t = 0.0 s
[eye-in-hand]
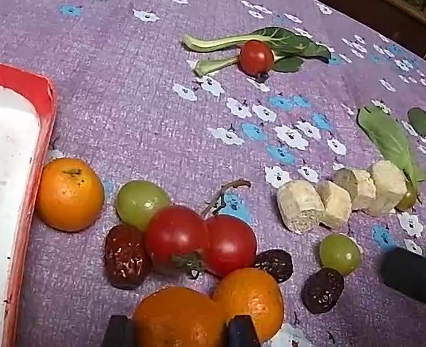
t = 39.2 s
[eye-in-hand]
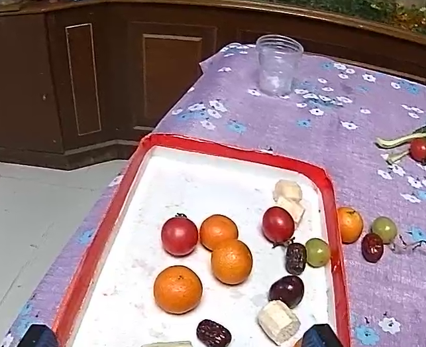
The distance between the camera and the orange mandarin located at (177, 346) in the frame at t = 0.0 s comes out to 4.3 inches.
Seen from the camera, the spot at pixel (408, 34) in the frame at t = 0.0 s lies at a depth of 54.8 inches.
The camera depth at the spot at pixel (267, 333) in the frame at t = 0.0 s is 6.6 inches.
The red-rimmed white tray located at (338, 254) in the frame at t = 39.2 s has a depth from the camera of 13.6 inches.
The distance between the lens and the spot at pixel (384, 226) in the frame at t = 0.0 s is 11.5 inches.
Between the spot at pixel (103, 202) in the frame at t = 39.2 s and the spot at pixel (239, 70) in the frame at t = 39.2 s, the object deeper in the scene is the spot at pixel (239, 70) in the frame at t = 39.2 s.
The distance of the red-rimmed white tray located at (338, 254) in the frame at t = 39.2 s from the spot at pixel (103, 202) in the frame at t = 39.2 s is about 9.5 inches.
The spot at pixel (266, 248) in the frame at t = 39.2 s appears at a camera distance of 14.6 inches.
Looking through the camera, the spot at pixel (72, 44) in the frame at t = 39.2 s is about 57.6 inches away.
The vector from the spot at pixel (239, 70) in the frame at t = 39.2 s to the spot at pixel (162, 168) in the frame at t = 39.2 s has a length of 13.5 inches.
